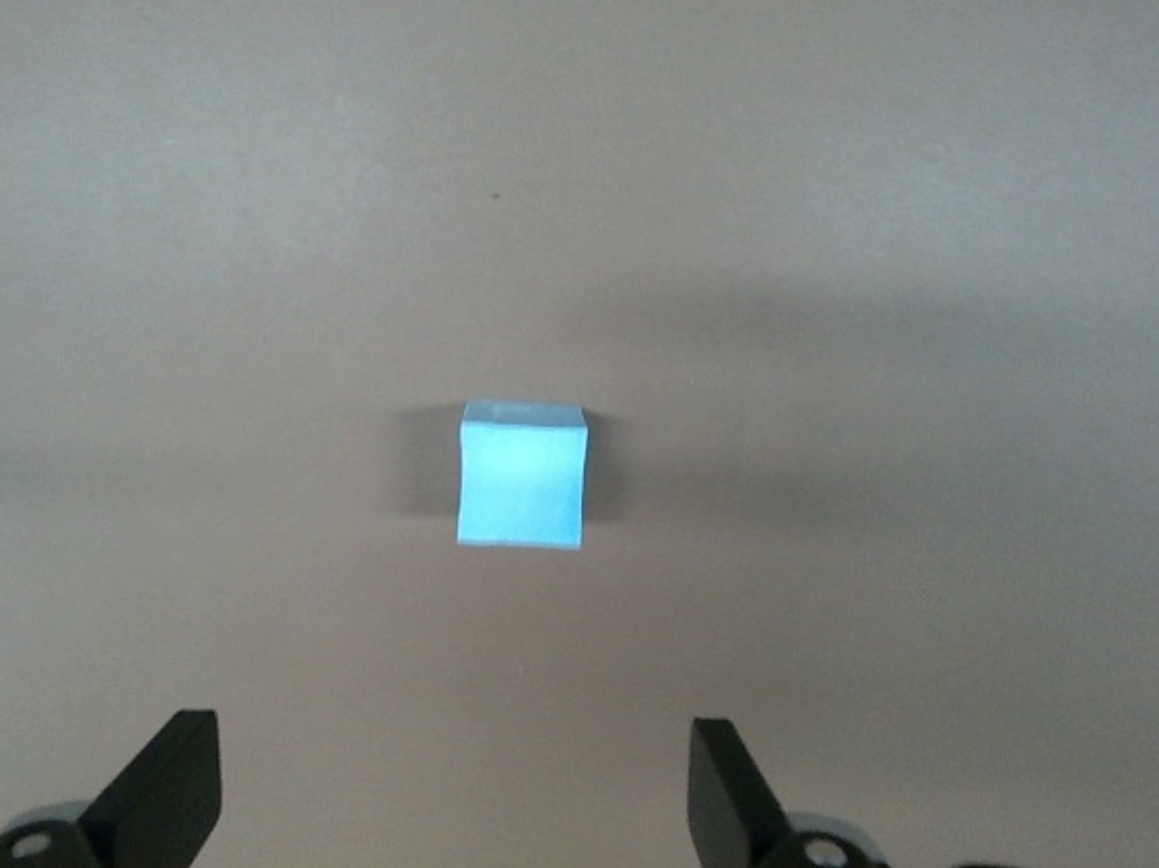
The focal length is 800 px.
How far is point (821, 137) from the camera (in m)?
0.394
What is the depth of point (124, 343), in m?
0.423
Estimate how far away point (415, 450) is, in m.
0.437
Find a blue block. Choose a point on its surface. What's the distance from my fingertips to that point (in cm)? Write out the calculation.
Where the fingertips would meet: at (455, 762), depth ~ 16.4 cm
Blue block: at (524, 450), depth ~ 37.5 cm
Ahead = object depth - fingertip depth = 37.5 - 16.4 = 21.1 cm
Right of the fingertips ~ 1.9 cm
Down from the fingertips ~ -6.7 cm
Straight-line distance = sqrt(ahead**2 + right**2 + down**2) = sqrt(21.1**2 + 1.9**2 + (-6.7)**2) = 22.2 cm
